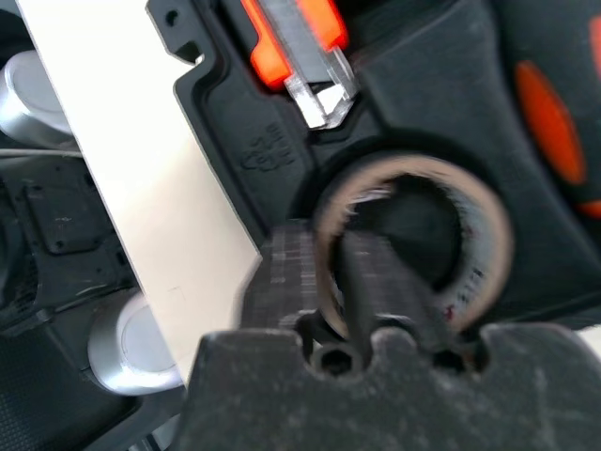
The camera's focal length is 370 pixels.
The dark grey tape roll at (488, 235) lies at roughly 3.8 in from the camera.
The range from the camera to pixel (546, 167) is 3.8 in.
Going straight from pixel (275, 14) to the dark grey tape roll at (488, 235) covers 3.5 in.
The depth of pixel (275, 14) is 4.3 in.
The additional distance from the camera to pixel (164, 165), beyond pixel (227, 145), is 1.6 in.
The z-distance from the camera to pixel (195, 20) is 4.2 in.
